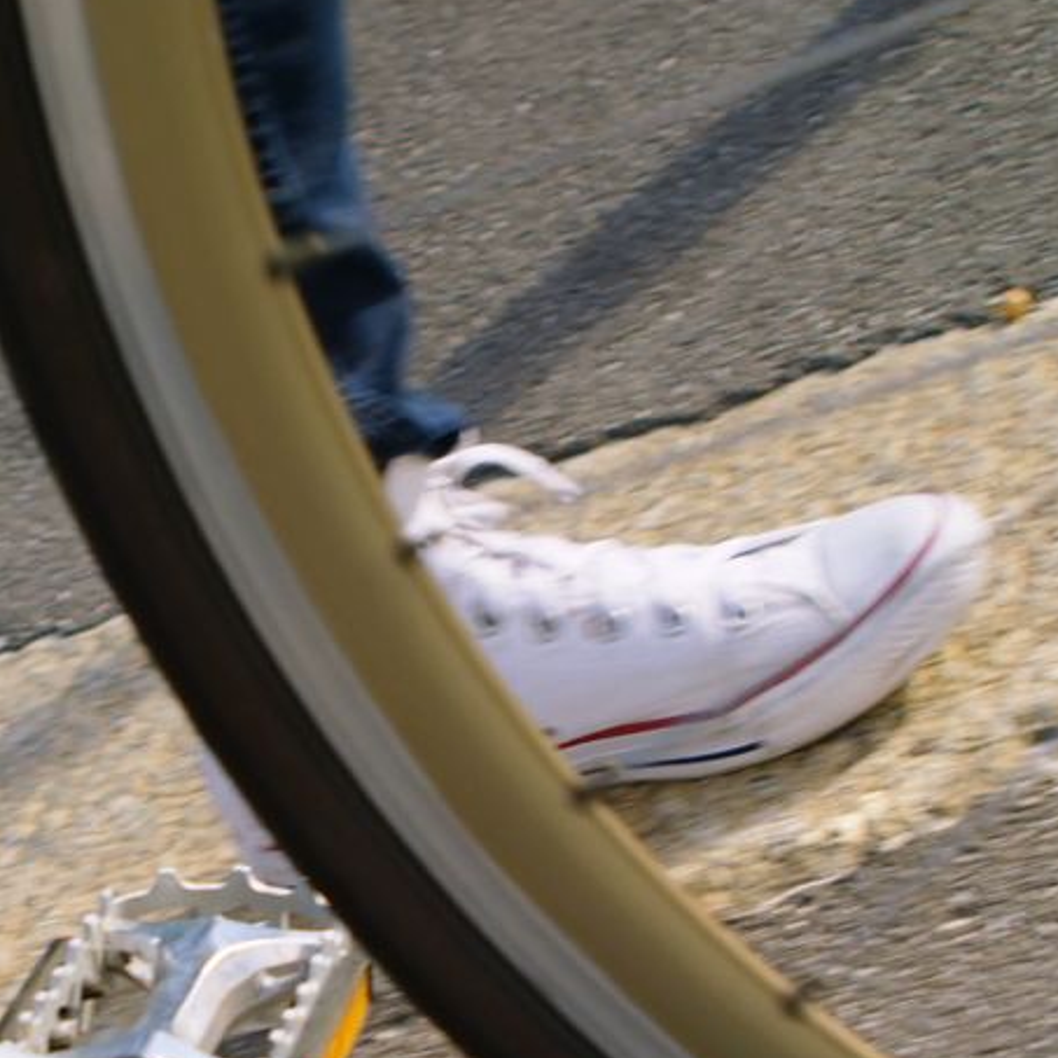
Input: How far away does pixel (17, 223) sit from the point where this was shot? [meters] No need to be exact.
Output: 1.0m, roughly.
Input: how far away is the bicycle pedal from the camera in this shot
[meters] No need to be exact.
Output: About 1.2m from the camera.
Input: Is pixel (1026, 659) at less than 0.55m from the camera? True or false?
Output: False
